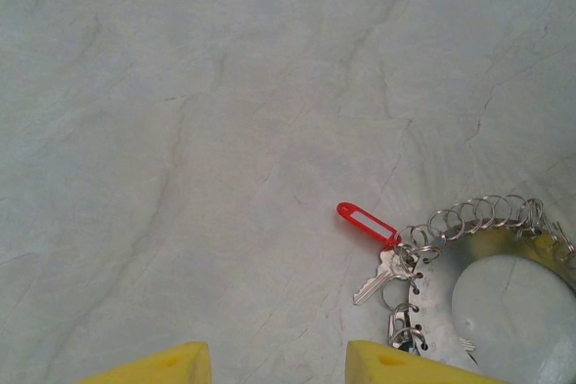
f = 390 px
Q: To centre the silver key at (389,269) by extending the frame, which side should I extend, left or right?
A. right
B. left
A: A.
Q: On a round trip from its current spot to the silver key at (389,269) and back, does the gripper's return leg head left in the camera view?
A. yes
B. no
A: A.
